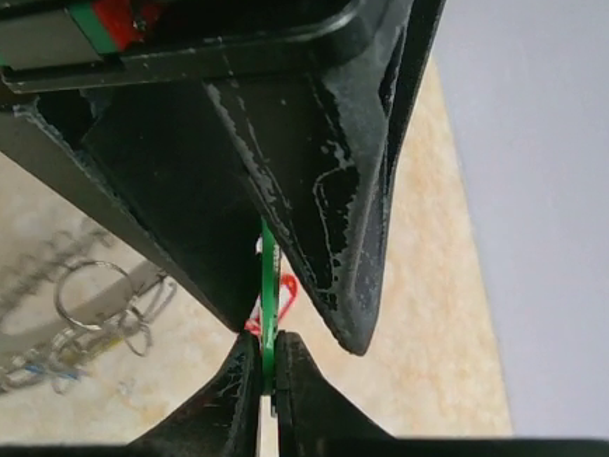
Q: Could you check if the spot at x=428, y=292 is closer to the camera than 50 inches?
A: yes
Q: which is nearer, the spot at x=156, y=52 or the spot at x=103, y=111
Use a full sentence.
A: Looking at the spot at x=156, y=52 and the spot at x=103, y=111, what sits nearer the lens is the spot at x=156, y=52.
Q: Give me the depth of the spot at x=512, y=124. Use a full sentence.
A: Along the camera's viewing axis, the spot at x=512, y=124 is 22.6 inches out.
Q: How far is the spot at x=535, y=166 from me, looking through this camera? Use a full sentence.
A: Seen from the camera, the spot at x=535, y=166 lies at a depth of 22.4 inches.
Q: what depth is the spot at x=550, y=282 at
Use a full sentence.
A: Seen from the camera, the spot at x=550, y=282 lies at a depth of 23.2 inches.
Q: Give the depth of the spot at x=570, y=83 relative to the camera. Use a full sentence.
A: The camera sees the spot at x=570, y=83 at a depth of 20.8 inches.
